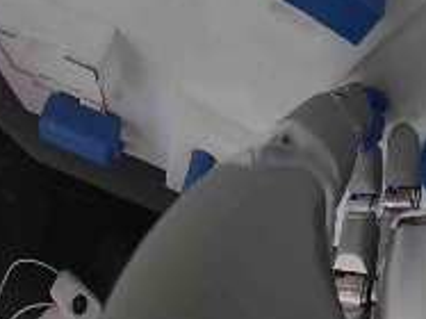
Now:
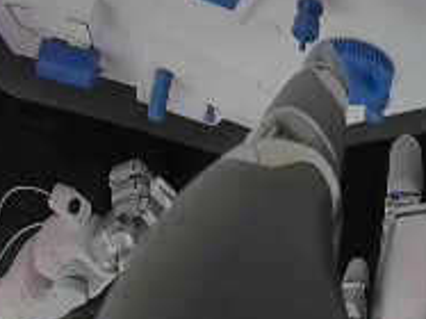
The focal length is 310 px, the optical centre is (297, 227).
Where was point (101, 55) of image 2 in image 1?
[124, 125]
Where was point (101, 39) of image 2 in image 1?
[121, 102]
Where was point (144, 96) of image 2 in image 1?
[175, 183]
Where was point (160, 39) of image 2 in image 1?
[200, 110]
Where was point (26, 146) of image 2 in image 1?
[51, 214]
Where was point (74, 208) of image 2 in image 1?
[79, 306]
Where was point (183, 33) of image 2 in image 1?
[239, 97]
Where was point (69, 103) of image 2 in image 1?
[94, 178]
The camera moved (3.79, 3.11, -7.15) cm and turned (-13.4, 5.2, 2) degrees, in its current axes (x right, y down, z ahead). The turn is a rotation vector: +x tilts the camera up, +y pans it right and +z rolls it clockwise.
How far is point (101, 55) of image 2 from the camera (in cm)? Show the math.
Match in image 1: (124, 125)
Lens distortion: too large to triangulate
Depth ~ 24.5 cm
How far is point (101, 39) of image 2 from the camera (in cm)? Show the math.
Match in image 1: (121, 102)
Lens distortion: too large to triangulate
Depth ~ 22.0 cm
